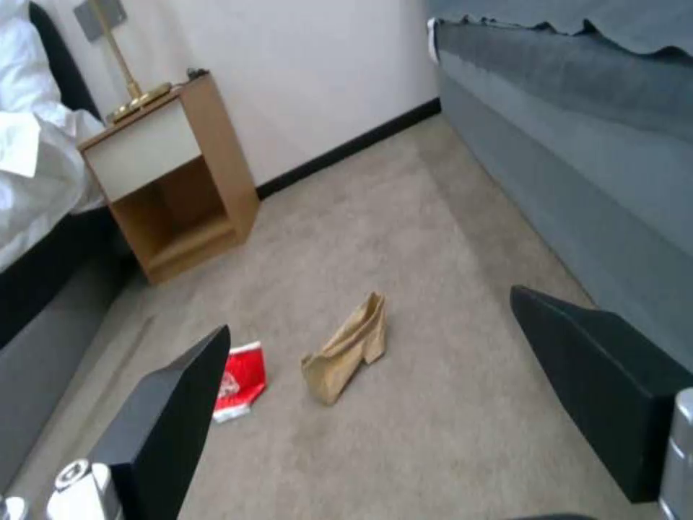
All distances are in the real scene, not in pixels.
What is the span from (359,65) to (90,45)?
101.7cm

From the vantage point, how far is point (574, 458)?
405 mm

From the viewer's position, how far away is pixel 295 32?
51.89 inches

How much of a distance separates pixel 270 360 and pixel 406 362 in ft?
0.995

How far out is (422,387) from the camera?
1.822 ft

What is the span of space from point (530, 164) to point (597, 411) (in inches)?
23.00

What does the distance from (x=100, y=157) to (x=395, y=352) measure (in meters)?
1.083

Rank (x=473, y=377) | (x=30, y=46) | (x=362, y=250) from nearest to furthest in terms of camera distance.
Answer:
(x=473, y=377)
(x=362, y=250)
(x=30, y=46)

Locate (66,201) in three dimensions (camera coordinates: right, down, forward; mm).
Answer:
(-845, -121, 1058)

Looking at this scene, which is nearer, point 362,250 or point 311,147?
point 362,250

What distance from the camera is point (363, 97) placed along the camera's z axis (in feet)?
4.597

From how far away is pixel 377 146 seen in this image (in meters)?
1.426

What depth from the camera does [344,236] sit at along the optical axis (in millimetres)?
1007

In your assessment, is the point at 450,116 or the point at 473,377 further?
the point at 450,116

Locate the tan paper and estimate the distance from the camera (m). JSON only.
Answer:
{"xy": [346, 347], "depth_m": 0.622}

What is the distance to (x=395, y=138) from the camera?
140.8 cm

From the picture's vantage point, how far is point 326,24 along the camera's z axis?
1.308 meters

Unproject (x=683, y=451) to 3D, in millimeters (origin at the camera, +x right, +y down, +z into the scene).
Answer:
(65, 28, 67)

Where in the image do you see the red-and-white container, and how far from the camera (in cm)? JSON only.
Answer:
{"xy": [240, 379], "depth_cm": 67.3}
